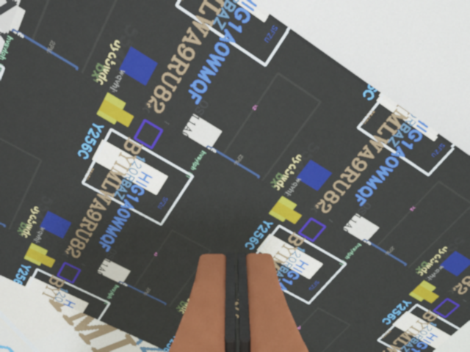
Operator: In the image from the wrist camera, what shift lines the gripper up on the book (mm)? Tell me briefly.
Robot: Translate 4mm left and 16mm up.
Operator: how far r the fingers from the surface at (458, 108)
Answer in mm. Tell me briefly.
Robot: I'd put it at 98mm.
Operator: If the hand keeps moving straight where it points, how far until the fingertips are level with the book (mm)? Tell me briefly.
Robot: 26mm along the approach axis.
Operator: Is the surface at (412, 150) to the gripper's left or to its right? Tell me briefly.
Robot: Right!
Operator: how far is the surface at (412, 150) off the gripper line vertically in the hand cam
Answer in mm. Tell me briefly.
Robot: Should be 22mm up.
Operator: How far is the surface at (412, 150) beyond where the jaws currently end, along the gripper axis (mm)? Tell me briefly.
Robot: It's 25mm.
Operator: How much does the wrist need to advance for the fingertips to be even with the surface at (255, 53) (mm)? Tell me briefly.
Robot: About 26mm along the axis.
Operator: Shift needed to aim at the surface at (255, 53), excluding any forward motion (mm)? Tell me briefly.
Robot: 5mm right and 49mm up to line up with the surface at (255, 53).
